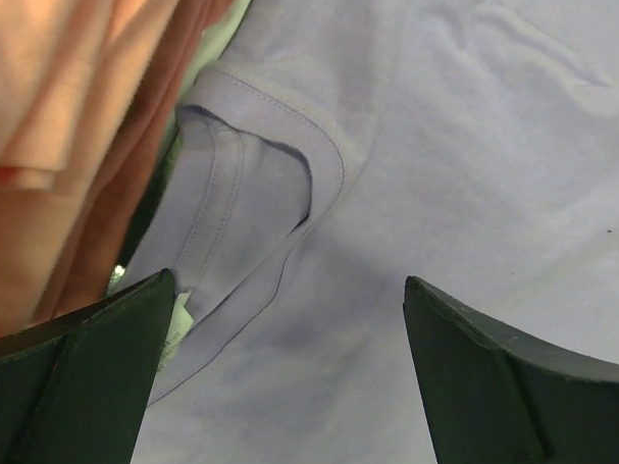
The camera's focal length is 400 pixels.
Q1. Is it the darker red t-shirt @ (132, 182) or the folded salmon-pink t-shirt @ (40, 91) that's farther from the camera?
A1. The darker red t-shirt is more distant.

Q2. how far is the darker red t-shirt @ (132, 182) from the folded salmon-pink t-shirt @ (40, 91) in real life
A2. Approximately 0.069 meters.

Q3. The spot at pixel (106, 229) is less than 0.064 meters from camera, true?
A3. No.

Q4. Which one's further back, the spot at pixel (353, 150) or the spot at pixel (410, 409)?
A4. I think the spot at pixel (410, 409).

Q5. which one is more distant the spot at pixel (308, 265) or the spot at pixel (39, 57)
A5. The spot at pixel (308, 265) is the more distant one.

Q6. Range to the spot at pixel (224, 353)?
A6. Looks like 0.207 meters.

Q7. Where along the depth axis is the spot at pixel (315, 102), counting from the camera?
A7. Roughly 0.200 meters.

